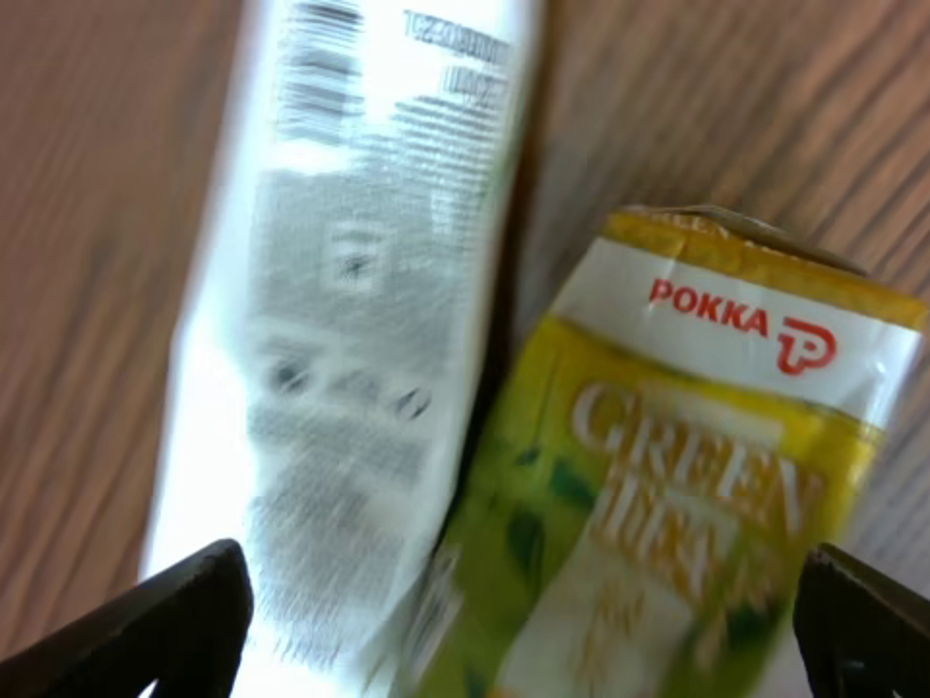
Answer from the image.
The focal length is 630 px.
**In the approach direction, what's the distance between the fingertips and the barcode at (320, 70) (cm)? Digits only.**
4.0

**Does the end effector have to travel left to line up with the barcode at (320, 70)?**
yes

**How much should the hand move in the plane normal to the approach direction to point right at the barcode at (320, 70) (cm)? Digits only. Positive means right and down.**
(-3.3, -7.0)

